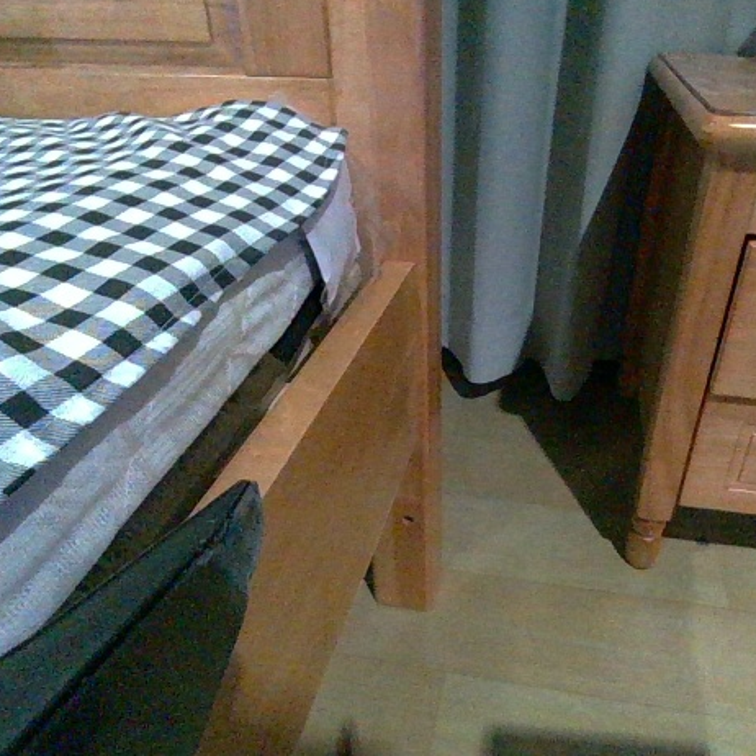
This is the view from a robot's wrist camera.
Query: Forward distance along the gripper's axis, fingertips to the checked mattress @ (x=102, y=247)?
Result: about 16.0 centimeters
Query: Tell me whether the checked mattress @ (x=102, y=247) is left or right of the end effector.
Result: left
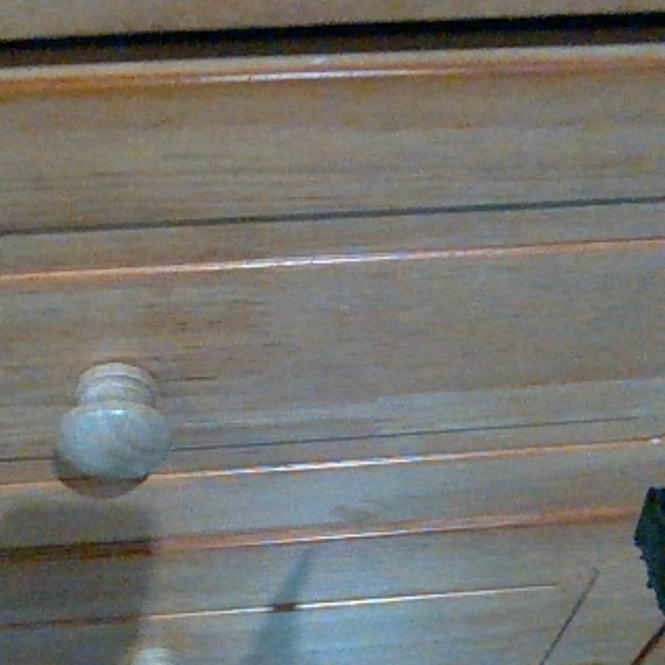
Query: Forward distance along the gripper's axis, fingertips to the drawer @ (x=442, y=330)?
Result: about 7.0 centimeters
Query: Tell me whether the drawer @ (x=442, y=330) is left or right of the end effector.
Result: right
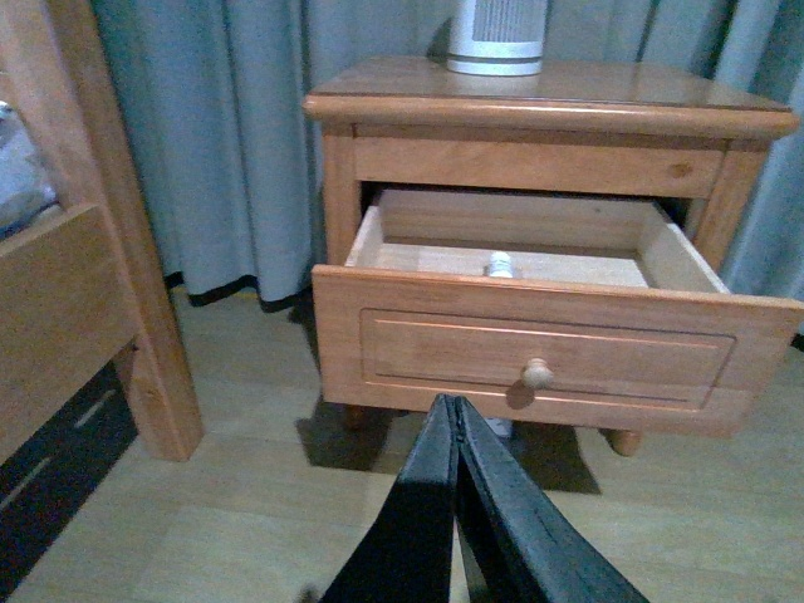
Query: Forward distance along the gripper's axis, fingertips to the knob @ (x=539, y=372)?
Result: about 24.3 centimeters
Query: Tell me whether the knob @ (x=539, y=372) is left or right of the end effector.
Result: right
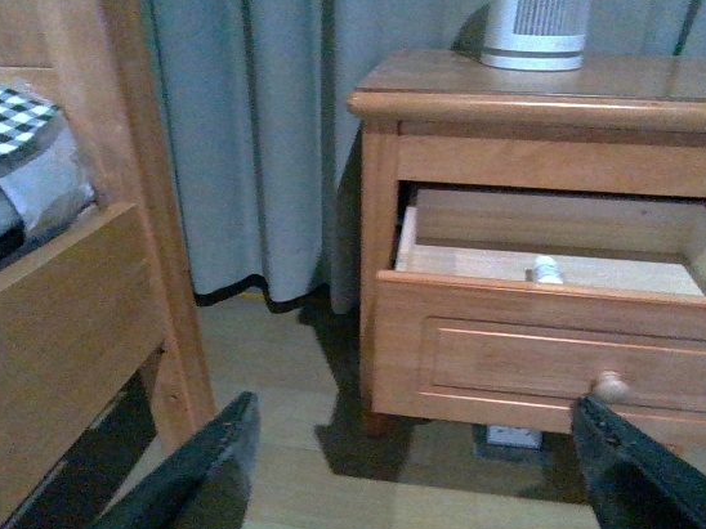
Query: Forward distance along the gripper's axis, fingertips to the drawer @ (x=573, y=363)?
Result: about 24.6 centimeters
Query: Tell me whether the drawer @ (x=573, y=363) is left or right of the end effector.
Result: right
